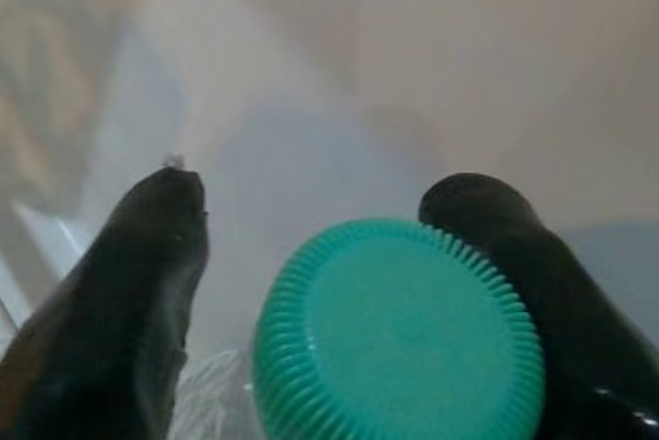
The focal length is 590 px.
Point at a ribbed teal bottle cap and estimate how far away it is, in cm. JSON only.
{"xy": [401, 365], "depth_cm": 6.4}
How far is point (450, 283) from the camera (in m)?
0.068
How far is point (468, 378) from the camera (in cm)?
6.3
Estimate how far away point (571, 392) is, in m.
0.059
